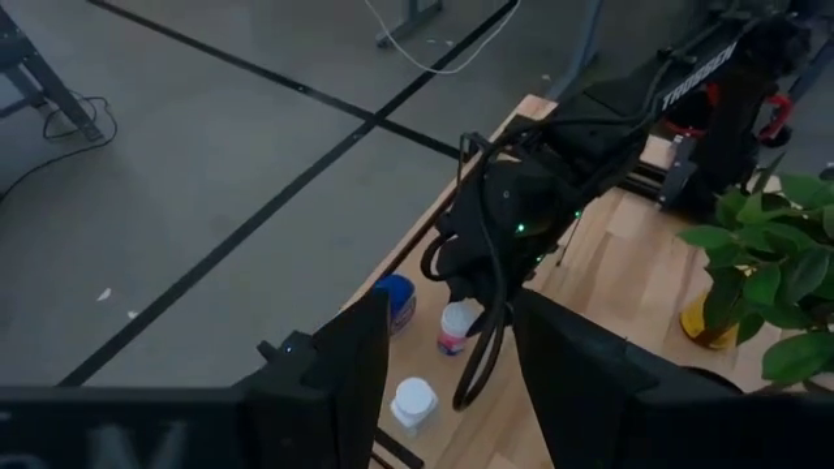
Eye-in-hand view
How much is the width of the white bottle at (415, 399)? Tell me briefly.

In reality, the white bottle at (415, 399) is 4.0 centimetres wide.

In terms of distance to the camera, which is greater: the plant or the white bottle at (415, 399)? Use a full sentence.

Looking at the plant and the white bottle at (415, 399), the one further back is the white bottle.

